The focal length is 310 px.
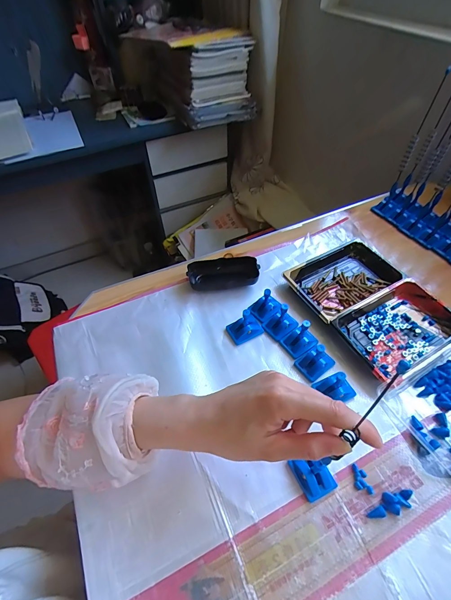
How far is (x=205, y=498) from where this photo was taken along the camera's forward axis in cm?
30.7

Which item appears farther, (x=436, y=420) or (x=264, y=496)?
(x=436, y=420)

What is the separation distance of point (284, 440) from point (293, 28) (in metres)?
1.292

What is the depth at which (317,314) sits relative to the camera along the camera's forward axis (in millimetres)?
435

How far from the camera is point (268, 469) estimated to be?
328mm

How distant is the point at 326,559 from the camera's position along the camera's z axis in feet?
0.920

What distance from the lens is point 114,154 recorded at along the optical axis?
3.277 ft

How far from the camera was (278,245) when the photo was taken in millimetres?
553

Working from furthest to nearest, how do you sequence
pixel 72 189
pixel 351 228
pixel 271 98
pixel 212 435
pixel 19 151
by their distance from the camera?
1. pixel 72 189
2. pixel 271 98
3. pixel 19 151
4. pixel 351 228
5. pixel 212 435

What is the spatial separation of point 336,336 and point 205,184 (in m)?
0.989

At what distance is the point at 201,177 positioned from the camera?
3.941 feet

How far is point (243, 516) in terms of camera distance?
30.0 centimetres

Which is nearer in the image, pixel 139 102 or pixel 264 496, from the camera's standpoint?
pixel 264 496

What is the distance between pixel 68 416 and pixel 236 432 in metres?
0.157

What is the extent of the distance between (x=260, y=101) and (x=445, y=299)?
93.0cm

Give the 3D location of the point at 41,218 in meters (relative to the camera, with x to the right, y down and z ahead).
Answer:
(-0.837, -0.373, 1.401)

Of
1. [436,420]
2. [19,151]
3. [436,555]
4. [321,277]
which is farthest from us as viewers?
[19,151]

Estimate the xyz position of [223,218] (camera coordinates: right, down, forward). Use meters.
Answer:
(-0.008, -0.335, 1.259)

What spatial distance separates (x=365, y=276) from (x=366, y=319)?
0.293 ft

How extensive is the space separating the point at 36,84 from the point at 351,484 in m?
1.620

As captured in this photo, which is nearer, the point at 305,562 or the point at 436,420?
the point at 305,562

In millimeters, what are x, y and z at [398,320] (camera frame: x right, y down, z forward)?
(248, 29, 442)

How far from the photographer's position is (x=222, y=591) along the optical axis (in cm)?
26.6
